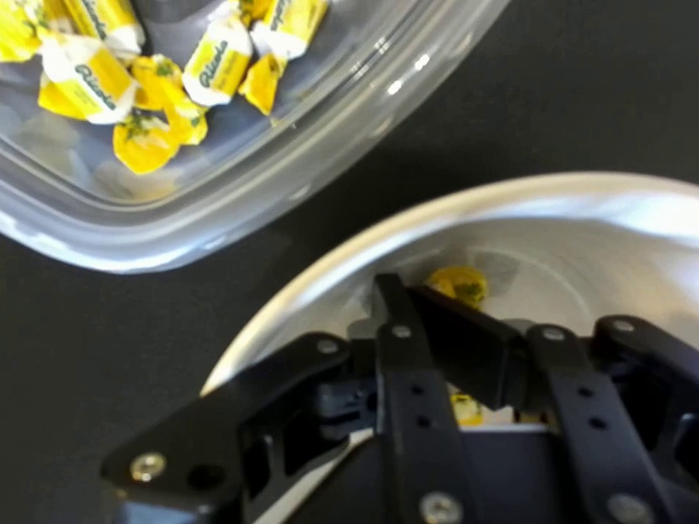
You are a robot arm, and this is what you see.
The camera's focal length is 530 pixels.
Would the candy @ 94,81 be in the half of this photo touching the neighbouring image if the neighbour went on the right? No.
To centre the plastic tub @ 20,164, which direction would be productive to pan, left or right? Left.
